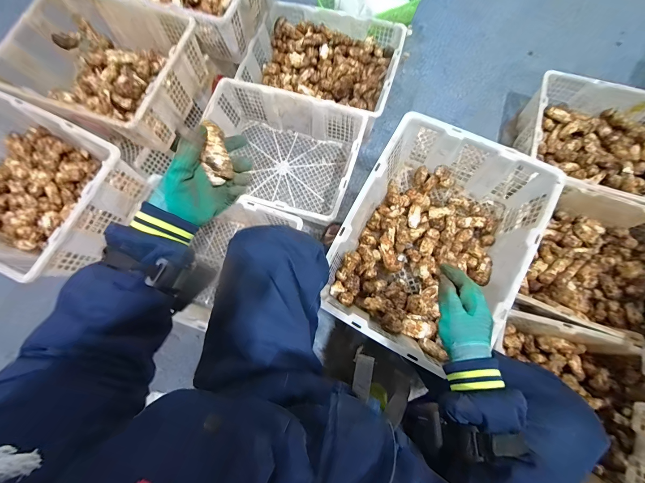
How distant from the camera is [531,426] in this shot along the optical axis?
412 mm

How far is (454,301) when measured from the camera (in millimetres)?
389

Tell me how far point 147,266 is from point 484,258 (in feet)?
2.129

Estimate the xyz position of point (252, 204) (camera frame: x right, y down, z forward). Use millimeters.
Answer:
(-190, -101, 773)

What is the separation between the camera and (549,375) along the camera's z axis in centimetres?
43.0

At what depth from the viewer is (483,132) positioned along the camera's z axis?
0.964 meters

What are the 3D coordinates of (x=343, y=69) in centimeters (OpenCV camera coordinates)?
(6.5, -53.0, 87.6)

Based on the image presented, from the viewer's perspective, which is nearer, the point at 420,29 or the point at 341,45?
the point at 341,45

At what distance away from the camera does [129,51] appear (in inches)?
33.25

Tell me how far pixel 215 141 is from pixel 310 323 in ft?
1.069

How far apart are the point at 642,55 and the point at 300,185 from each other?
1.239 m

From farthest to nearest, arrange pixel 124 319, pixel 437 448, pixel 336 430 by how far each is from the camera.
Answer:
pixel 437 448 > pixel 124 319 > pixel 336 430

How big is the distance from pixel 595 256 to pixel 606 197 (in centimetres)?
16.2

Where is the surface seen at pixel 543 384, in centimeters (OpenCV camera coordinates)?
(33.0, 21.5, 42.7)

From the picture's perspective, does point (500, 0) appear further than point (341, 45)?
Yes

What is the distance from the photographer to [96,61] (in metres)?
0.801

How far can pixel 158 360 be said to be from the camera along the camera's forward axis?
2.731 feet

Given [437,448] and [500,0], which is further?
[500,0]

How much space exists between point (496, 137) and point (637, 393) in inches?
31.82

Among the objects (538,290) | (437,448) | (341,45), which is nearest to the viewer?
(437,448)

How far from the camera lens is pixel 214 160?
1.225ft

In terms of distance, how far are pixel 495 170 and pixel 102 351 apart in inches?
29.55

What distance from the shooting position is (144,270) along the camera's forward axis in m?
0.329
